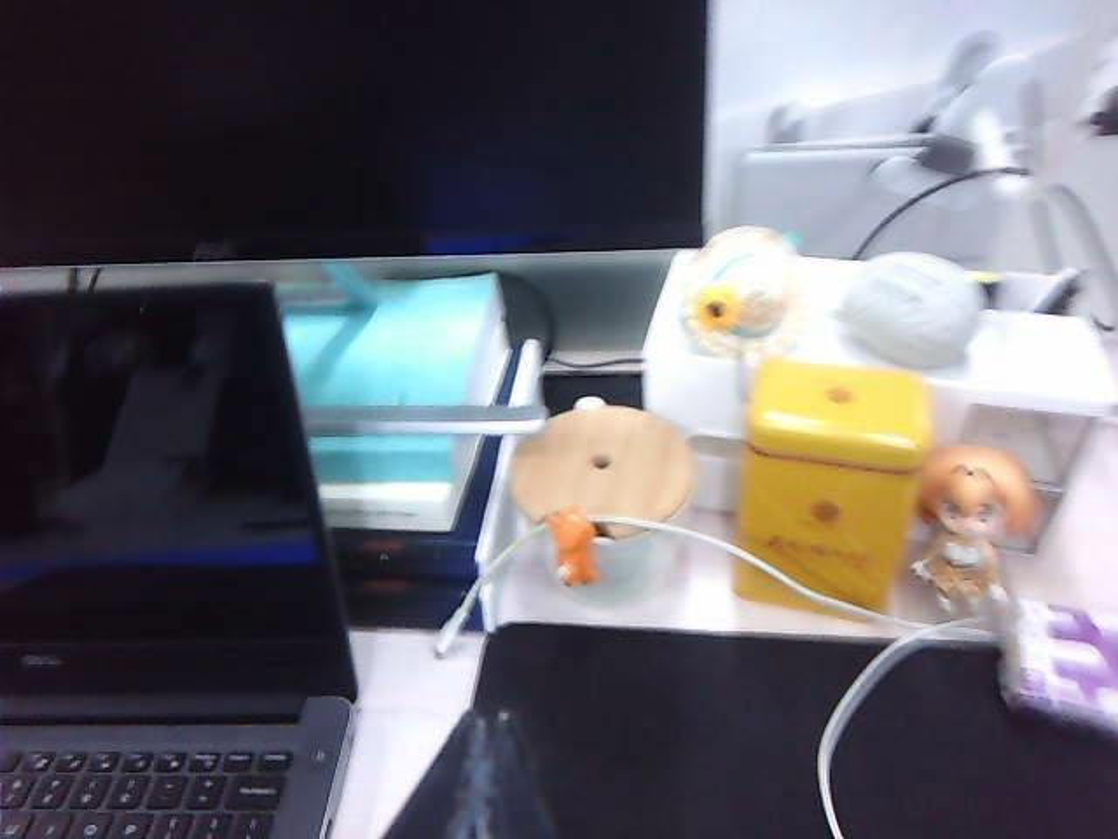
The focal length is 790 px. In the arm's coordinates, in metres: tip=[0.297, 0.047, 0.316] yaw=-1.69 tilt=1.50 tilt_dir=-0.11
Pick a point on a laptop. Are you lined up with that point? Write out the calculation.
Laptop: pixel (165, 769)
Where the gripper would land if it went straight down: below the image
Gap right in the image ~ -0.206 m
Gap up in the image ~ 0.155 m
Image right, in the arm's axes = (cos(yaw), sin(yaw)) = (cos(-1.69), sin(-1.69)) = (-0.119, -0.993)
Image up, in the arm's axes = (-sin(yaw), cos(yaw)) = (0.993, -0.119)
Move = gap right * image right + gap up * image up = -0.206 * (-0.119, -0.993) + 0.155 * (0.993, -0.119) = (0.178, 0.186) m
Goal = tip + move = (0.297, 0.047) + (0.178, 0.186) = (0.475, 0.233) m
Length of the move = sqrt(0.178**2 + 0.186**2) = 0.257 m
Lined up (within 0.02 m)? 0.257 >= 0.02, so no
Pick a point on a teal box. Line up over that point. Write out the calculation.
Teal box: pixel (395, 376)
Where the gripper would land if it went straight down: below the image
Gap right in the image ~ -0.115 m
Gap up in the image ~ 0.348 m
Image right, in the arm's axes = (cos(yaw), sin(yaw)) = (cos(-1.69), sin(-1.69)) = (-0.119, -0.993)
Image up, in the arm's axes = (-sin(yaw), cos(yaw)) = (0.993, -0.119)
Move = gap right * image right + gap up * image up = -0.115 * (-0.119, -0.993) + 0.348 * (0.993, -0.119) = (0.359, 0.073) m
Goal = tip + move = (0.297, 0.047) + (0.359, 0.073) = (0.656, 0.120) m
Length of the move = sqrt(0.359**2 + 0.073**2) = 0.366 m
Already lined up (within 0.02 m)? 0.366 >= 0.02, so no
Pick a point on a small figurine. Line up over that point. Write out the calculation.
Small figurine: pixel (972, 506)
Where the gripper would land if it went straight down: below the image
Gap right in the image ~ 0.193 m
Gap up in the image ~ 0.249 m
Image right, in the arm's axes = (cos(yaw), sin(yaw)) = (cos(-1.69), sin(-1.69)) = (-0.119, -0.993)
Image up, in the arm's axes = (-sin(yaw), cos(yaw)) = (0.993, -0.119)
Move = gap right * image right + gap up * image up = 0.193 * (-0.119, -0.993) + 0.249 * (0.993, -0.119) = (0.224, -0.221) m
Goal = tip + move = (0.297, 0.047) + (0.224, -0.221) = (0.521, -0.174) m
Length of the move = sqrt(0.224**2 + (-0.221)**2) = 0.315 m
Already lined up (within 0.02 m)? 0.315 >= 0.02, so no
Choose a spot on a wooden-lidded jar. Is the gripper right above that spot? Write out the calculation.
Wooden-lidded jar: pixel (603, 465)
Where the gripper would land if it went straight down: below the image
Gap right in the image ~ 0.009 m
Gap up in the image ~ 0.292 m
Image right, in the arm's axes = (cos(yaw), sin(yaw)) = (cos(-1.69), sin(-1.69)) = (-0.119, -0.993)
Image up, in the arm's axes = (-sin(yaw), cos(yaw)) = (0.993, -0.119)
Move = gap right * image right + gap up * image up = 0.009 * (-0.119, -0.993) + 0.292 * (0.993, -0.119) = (0.289, -0.044) m
Goal = tip + move = (0.297, 0.047) + (0.289, -0.044) = (0.586, 0.003) m
Length of the move = sqrt(0.289**2 + (-0.044)**2) = 0.292 m
Lined up (within 0.02 m)? 0.292 >= 0.02, so no
